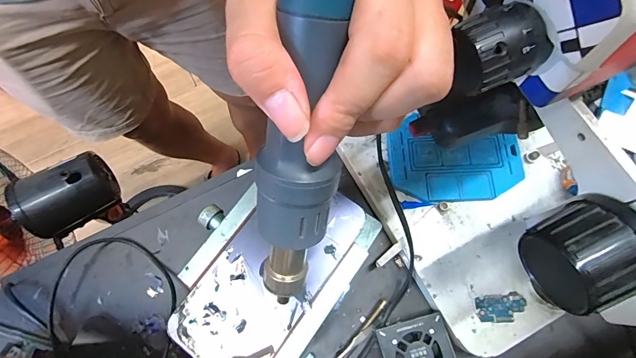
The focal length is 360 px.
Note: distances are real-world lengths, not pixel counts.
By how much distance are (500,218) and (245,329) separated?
23.5 cm

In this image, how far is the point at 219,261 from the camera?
0.271m

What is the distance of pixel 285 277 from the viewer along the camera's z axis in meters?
0.209

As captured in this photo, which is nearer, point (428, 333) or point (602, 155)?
point (602, 155)

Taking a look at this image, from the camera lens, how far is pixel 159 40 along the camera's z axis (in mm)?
551

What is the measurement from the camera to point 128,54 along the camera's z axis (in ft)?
1.921

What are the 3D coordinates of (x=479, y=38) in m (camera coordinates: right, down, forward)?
(0.063, -0.055, 0.139)

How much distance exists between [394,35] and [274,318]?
8.26 inches

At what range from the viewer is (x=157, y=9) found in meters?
0.491

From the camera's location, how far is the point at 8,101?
52.46 inches

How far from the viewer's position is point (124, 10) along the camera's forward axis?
18.27 inches

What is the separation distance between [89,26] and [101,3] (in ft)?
0.205

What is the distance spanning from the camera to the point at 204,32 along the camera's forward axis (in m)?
0.554

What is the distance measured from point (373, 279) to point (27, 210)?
0.590 metres

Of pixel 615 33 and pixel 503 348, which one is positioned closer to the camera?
pixel 615 33

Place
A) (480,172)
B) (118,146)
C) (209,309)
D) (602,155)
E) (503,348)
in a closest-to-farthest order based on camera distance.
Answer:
(602,155) < (209,309) < (503,348) < (480,172) < (118,146)

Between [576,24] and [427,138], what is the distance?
203 millimetres

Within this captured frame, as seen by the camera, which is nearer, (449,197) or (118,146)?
(449,197)

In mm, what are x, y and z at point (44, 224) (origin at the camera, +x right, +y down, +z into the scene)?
(-470, 78, 611)

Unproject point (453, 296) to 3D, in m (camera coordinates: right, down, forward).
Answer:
(0.114, 0.099, 0.300)

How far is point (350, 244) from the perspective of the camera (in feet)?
0.890

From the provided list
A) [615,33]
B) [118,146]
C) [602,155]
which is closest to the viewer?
[615,33]

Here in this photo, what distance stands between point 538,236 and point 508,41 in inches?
3.87
